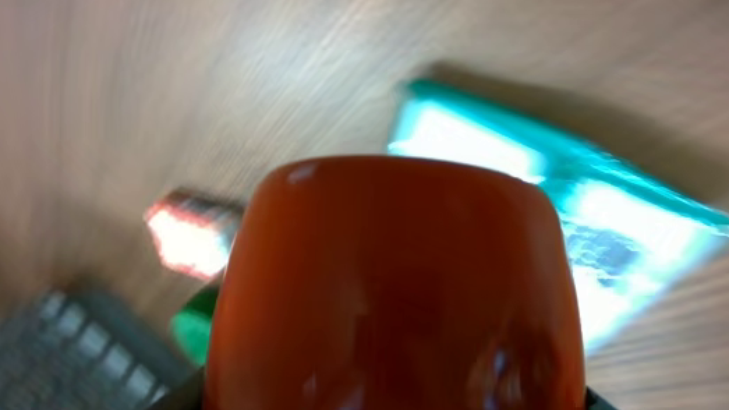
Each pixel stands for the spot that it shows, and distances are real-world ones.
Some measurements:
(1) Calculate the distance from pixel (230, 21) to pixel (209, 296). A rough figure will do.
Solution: ~16 centimeters.
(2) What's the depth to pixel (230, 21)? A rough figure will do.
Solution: ~24 centimeters.
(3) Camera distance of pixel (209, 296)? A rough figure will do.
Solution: ~28 centimeters.
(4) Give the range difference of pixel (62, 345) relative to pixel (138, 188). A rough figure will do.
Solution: ~13 centimeters.
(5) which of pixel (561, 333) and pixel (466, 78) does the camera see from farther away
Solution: Pixel (466, 78).
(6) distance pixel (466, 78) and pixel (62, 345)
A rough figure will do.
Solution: ~54 centimeters.
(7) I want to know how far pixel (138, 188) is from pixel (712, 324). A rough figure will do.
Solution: ~40 centimeters.
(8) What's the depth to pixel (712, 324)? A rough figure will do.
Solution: ~20 centimeters.
